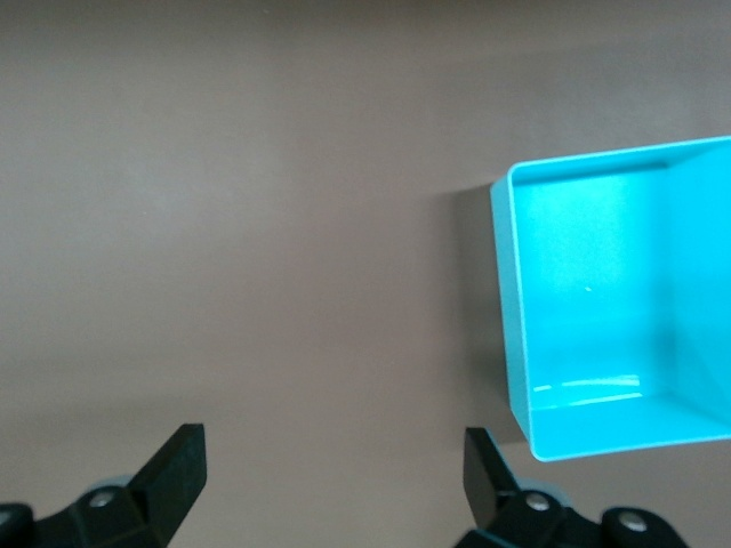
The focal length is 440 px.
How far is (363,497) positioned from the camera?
587 millimetres

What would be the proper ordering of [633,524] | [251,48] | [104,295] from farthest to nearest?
[104,295] > [251,48] > [633,524]

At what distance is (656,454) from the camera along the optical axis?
58.2 cm

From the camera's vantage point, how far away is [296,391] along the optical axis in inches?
22.43

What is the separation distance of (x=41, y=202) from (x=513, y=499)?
63.2 cm

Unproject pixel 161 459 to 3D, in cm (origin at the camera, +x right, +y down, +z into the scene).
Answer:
(-5.9, 5.2, 12.4)

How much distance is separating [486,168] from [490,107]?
72 mm

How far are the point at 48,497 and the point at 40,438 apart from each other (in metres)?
0.082

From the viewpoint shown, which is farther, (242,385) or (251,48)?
(242,385)

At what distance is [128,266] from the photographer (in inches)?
21.62

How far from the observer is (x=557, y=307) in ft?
1.830

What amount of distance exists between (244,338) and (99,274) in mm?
198

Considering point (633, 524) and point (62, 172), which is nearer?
point (633, 524)

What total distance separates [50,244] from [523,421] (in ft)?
1.971

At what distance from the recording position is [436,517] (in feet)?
1.941

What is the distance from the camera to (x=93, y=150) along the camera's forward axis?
1.746 feet

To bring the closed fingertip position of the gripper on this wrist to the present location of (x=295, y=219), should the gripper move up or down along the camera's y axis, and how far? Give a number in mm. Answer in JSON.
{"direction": "up", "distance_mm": 129}

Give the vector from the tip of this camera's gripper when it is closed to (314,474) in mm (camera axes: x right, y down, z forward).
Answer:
(-60, 203, 419)

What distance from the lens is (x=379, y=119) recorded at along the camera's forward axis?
0.530 metres

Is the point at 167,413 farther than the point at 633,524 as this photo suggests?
Yes

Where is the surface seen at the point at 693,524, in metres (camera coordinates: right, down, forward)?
(0.438, 0.335, 0.590)

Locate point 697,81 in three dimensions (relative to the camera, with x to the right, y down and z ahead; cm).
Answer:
(39.5, -23.4, 52.6)

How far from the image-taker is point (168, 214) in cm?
54.2

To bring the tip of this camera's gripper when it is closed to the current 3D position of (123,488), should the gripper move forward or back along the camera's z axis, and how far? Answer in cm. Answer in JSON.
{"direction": "back", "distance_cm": 5.2}

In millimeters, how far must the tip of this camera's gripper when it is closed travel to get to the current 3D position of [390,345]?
403

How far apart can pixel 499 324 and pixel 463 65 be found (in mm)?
319

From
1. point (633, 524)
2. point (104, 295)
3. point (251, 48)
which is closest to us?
point (633, 524)
